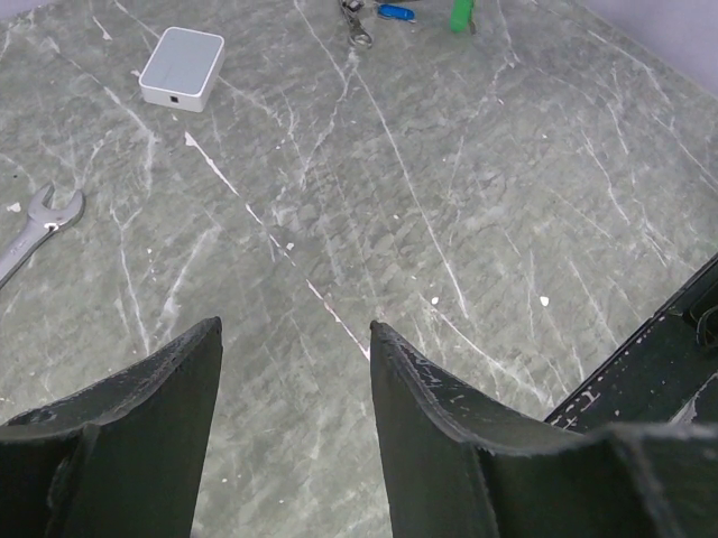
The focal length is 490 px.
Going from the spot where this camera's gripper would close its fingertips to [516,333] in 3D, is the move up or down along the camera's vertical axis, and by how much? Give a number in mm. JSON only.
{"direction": "down", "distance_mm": 40}

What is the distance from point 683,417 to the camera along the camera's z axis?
434mm

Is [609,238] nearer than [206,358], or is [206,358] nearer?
[206,358]

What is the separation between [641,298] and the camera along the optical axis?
492 millimetres

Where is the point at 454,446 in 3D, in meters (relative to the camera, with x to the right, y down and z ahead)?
(0.012, 0.023, 0.063)

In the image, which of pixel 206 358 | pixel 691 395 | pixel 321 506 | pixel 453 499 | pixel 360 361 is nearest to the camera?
pixel 453 499

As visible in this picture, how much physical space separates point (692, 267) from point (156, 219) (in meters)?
0.538

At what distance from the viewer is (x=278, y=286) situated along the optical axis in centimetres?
43.0

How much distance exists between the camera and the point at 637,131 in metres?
0.612

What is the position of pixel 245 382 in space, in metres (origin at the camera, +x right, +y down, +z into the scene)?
(-0.093, 0.092, 0.384)

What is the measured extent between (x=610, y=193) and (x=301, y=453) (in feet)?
1.420

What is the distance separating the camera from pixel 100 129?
480 mm

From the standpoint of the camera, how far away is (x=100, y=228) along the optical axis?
0.427 metres

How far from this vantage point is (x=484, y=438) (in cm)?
6.5

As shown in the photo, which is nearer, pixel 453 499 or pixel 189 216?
pixel 453 499

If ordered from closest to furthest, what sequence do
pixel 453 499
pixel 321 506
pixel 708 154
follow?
pixel 453 499, pixel 321 506, pixel 708 154

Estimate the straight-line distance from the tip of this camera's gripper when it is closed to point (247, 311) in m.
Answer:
0.278

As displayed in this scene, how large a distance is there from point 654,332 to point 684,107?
0.348 m

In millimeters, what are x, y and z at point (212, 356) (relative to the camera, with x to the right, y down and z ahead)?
(-41, 25, 132)

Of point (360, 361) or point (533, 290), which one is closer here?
point (360, 361)

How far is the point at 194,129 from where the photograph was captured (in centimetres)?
50.1

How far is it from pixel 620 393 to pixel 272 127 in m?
0.422

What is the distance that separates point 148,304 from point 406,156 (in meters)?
0.306

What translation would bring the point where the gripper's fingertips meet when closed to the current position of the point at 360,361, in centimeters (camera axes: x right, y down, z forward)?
(2.0, 6.0, 26.3)

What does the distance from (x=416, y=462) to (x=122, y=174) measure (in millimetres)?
465

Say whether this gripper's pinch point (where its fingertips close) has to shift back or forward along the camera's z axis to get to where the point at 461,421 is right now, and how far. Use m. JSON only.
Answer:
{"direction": "back", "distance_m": 0.072}

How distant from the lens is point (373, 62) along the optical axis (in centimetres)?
59.7
